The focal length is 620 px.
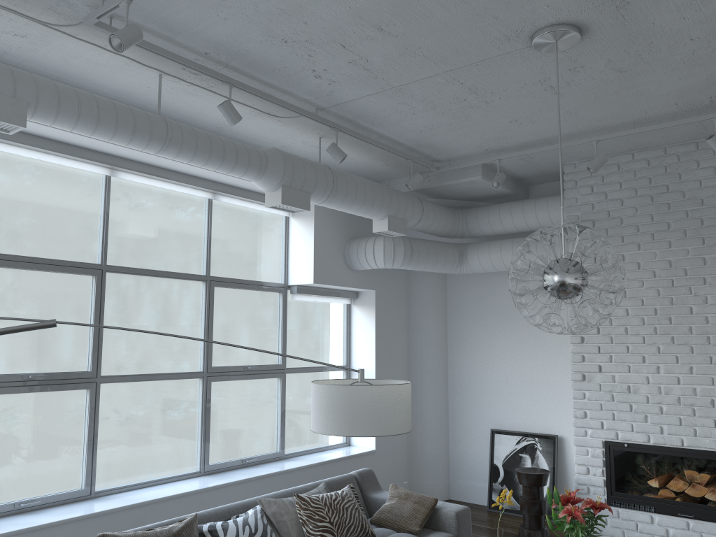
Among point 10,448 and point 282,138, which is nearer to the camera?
point 282,138

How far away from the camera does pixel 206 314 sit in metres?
5.00

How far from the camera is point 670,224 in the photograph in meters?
4.93

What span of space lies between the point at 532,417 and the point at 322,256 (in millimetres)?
2593

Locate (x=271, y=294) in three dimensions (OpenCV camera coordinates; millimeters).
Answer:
(-3730, 1102, 26781)

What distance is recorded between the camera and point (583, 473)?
514 centimetres

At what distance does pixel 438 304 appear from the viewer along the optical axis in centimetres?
670

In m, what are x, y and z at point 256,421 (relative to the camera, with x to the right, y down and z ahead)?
(-4.14, 6.27, 25.43)

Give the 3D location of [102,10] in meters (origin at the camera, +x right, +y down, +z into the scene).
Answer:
(-1.18, -1.19, 2.86)

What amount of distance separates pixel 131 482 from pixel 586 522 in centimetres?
2020

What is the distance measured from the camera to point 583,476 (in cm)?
515

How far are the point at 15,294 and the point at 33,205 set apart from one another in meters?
2.91

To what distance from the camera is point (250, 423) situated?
25.1 m

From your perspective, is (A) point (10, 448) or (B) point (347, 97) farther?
(A) point (10, 448)

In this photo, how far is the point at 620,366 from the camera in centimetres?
505

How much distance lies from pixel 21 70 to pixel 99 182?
1933 centimetres

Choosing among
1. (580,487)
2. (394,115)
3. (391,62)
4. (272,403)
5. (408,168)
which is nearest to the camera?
(391,62)

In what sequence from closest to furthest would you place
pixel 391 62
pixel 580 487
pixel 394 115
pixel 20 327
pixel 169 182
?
pixel 20 327
pixel 391 62
pixel 394 115
pixel 169 182
pixel 580 487

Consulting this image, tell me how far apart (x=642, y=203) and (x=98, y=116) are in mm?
4118

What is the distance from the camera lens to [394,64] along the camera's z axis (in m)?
3.57

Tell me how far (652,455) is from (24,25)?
5111 millimetres

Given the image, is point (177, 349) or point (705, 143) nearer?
point (705, 143)

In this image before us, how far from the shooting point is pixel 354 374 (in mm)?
6346
